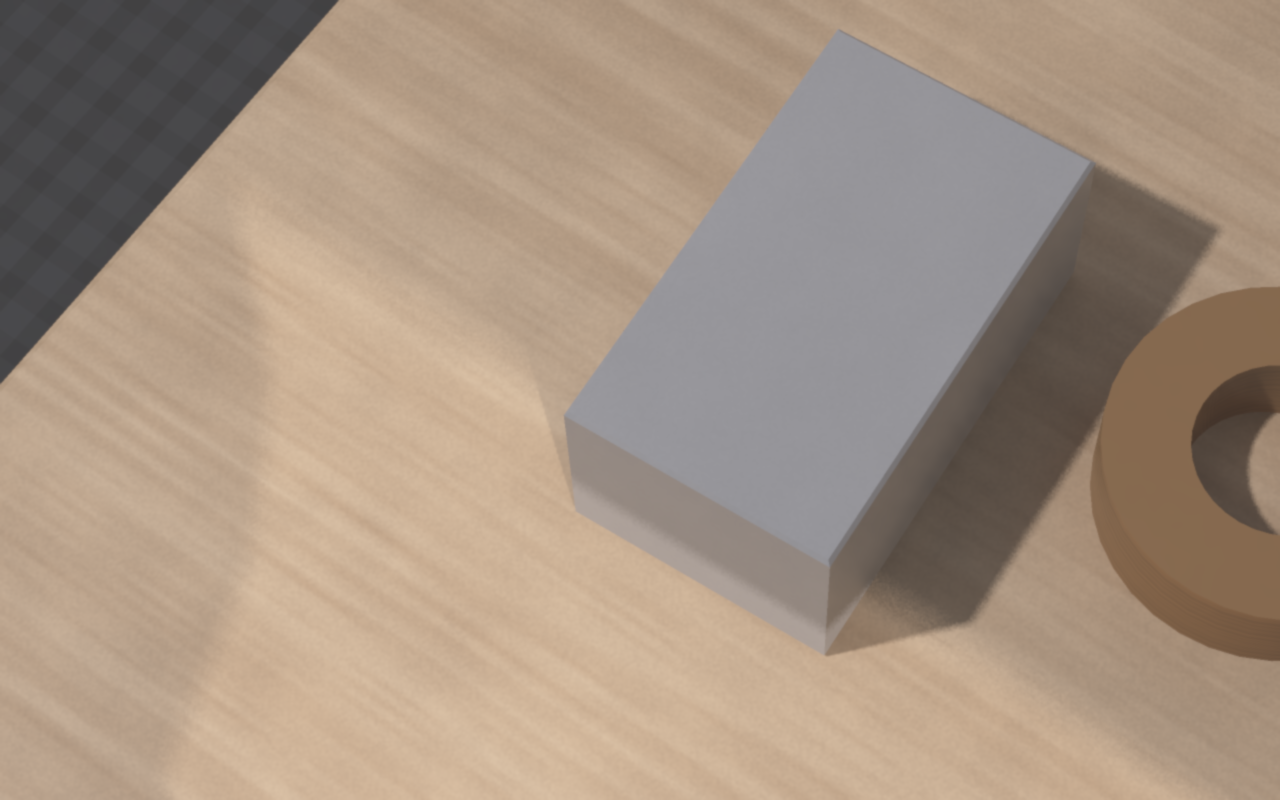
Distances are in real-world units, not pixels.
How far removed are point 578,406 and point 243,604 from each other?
7.6cm

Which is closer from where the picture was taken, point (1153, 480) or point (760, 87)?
point (1153, 480)

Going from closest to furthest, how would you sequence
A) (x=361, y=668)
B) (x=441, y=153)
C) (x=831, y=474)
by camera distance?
(x=831, y=474)
(x=361, y=668)
(x=441, y=153)

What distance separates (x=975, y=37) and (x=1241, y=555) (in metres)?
0.12

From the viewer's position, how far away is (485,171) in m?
0.58

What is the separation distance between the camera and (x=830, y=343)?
1.696 ft

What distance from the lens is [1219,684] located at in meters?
0.53

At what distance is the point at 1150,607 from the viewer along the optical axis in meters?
0.54

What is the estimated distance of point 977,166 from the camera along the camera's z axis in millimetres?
530

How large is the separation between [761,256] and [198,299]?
11.2 cm

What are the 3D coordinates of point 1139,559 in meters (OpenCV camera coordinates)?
(0.085, 0.027, 0.528)

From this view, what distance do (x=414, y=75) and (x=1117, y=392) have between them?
5.85 inches

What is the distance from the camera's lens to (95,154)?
1.50 m

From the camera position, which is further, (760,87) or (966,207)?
(760,87)

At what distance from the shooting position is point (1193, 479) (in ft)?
1.74

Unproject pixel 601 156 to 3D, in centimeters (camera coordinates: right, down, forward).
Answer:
(-0.7, -4.5, 58.1)

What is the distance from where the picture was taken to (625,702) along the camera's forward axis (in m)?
0.54
